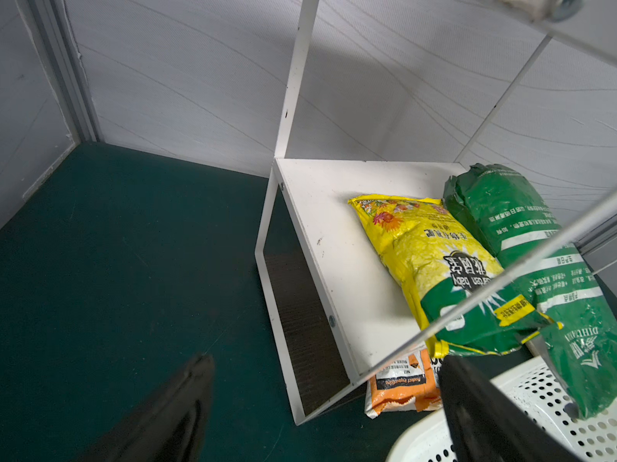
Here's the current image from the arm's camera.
Query: Is the yellow bag @ (437,262)'s pixel x-coordinate greater than half the image width?
Result: Yes.
Query: If the left and right halves of the photo were swapped, would the part of the green bag @ (599,366) end up in the left half?
Result: Yes.
